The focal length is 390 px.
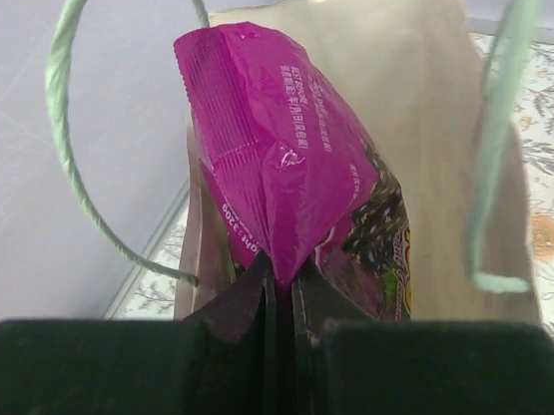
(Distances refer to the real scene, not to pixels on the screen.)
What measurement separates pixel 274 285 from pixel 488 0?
523mm

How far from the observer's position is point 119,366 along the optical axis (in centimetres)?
3.2

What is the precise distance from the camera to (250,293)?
0.094 metres

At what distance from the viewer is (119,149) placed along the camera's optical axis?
436 millimetres

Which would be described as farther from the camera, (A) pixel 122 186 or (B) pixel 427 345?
(A) pixel 122 186

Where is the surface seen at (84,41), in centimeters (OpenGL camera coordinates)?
(-17.9, 15.5, -36.3)

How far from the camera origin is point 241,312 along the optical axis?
3.23 inches

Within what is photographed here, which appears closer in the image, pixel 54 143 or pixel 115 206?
pixel 54 143

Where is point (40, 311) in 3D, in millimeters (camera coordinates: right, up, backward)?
(-252, -111, -421)

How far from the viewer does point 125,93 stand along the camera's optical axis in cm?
41.9

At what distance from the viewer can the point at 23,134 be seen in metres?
0.347

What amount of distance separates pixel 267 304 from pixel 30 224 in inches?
14.71

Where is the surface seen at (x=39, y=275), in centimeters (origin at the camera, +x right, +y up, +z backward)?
(-24.4, -7.0, -40.6)

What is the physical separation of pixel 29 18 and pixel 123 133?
0.453 ft

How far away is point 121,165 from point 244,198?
374 millimetres

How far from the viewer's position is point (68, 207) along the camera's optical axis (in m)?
0.409

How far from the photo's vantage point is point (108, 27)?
1.239 ft

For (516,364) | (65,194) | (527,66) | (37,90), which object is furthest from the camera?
(527,66)

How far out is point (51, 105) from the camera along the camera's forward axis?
357 millimetres

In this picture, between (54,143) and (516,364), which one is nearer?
(516,364)

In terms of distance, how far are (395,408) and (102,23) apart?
16.87 inches

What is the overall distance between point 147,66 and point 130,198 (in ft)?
0.505

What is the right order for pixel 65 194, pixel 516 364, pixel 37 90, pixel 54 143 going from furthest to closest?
pixel 65 194 → pixel 54 143 → pixel 37 90 → pixel 516 364
